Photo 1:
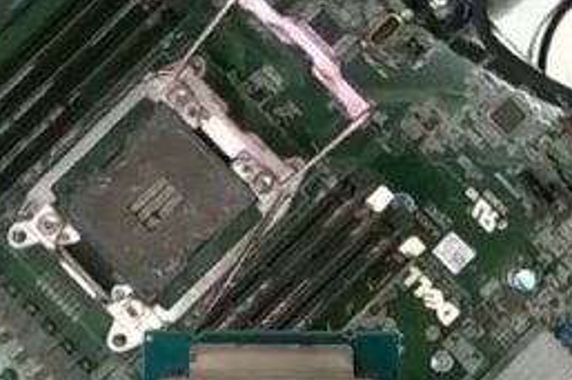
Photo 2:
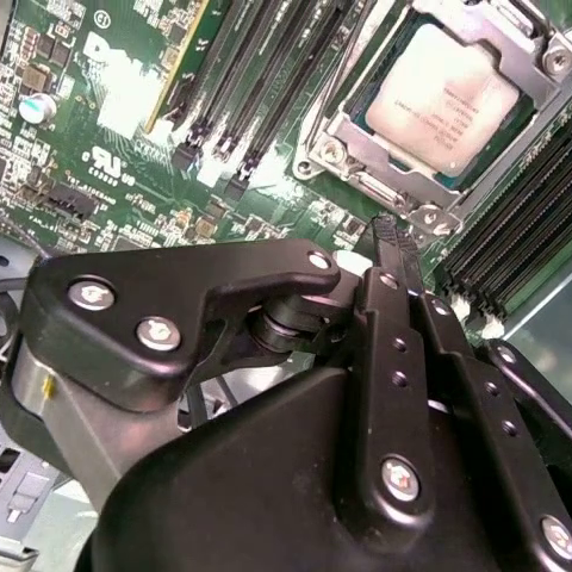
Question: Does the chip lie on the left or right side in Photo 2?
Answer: right

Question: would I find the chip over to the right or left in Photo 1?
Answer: left

